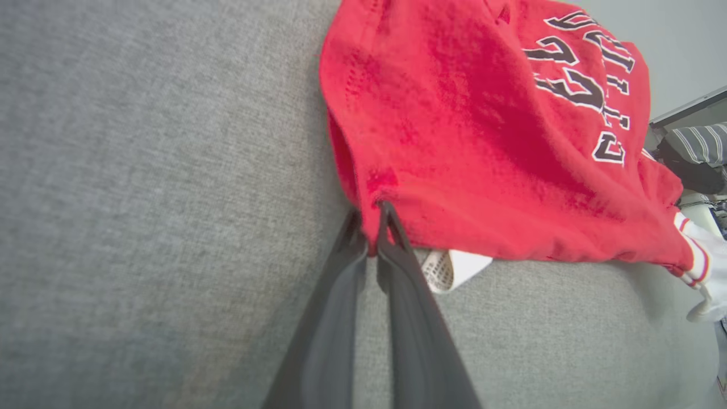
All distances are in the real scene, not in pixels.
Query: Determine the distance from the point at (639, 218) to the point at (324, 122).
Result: About 23.1 cm.
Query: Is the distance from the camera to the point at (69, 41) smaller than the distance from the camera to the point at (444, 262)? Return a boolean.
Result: True
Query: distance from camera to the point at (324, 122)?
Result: About 10.9 cm.
